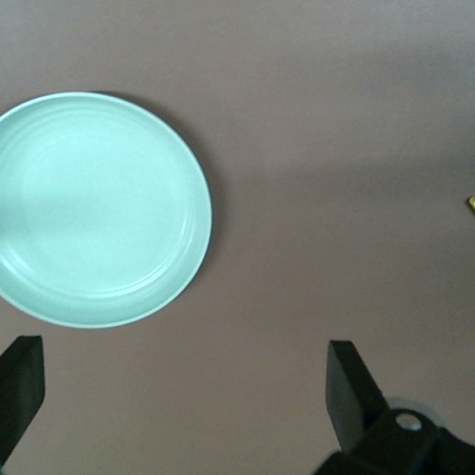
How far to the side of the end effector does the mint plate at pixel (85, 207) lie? 10.0 cm left.
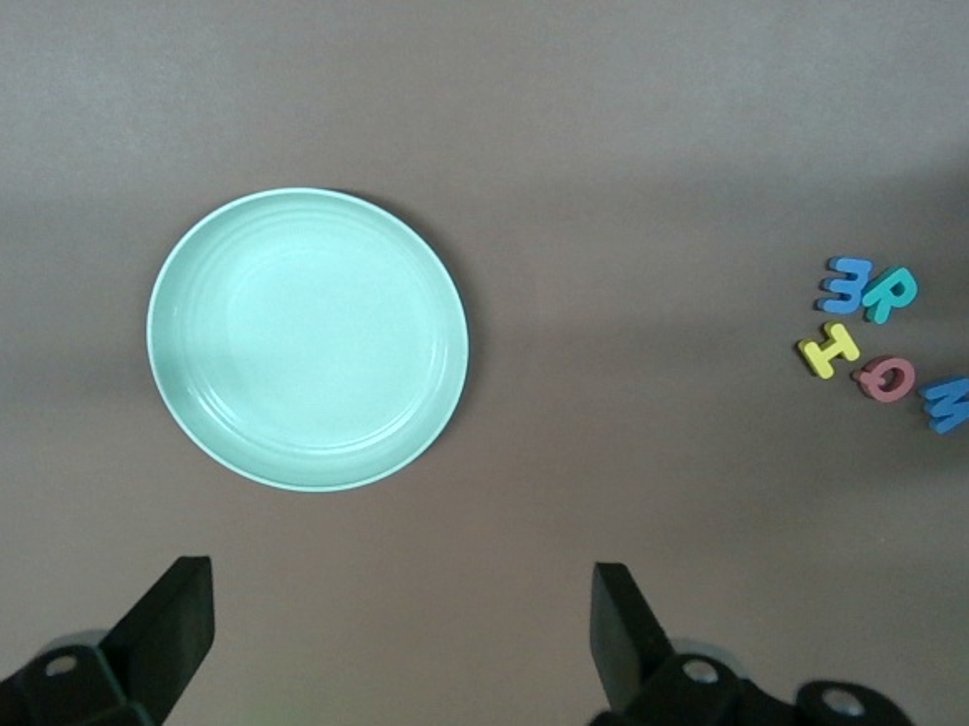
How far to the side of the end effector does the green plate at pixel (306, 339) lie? 8.0 cm left.
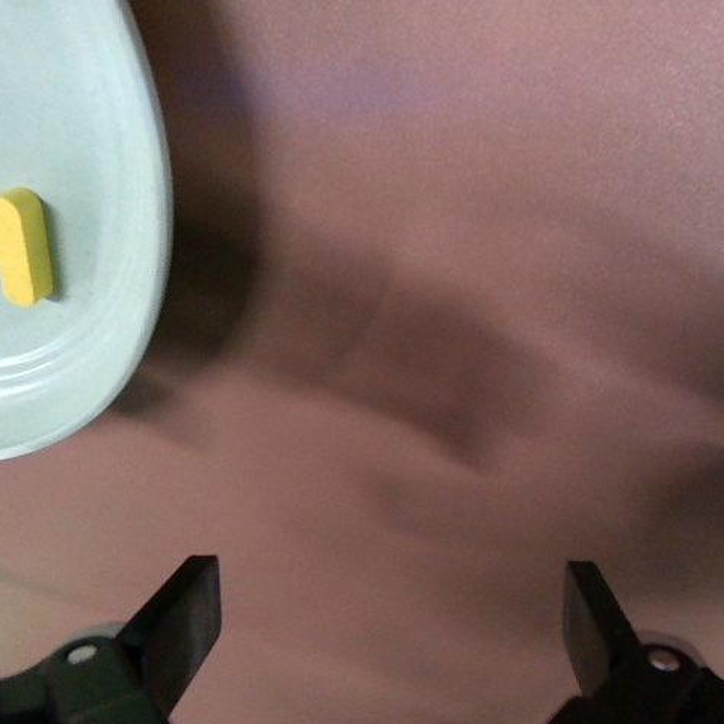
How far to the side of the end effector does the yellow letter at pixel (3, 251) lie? 10.2 cm left.
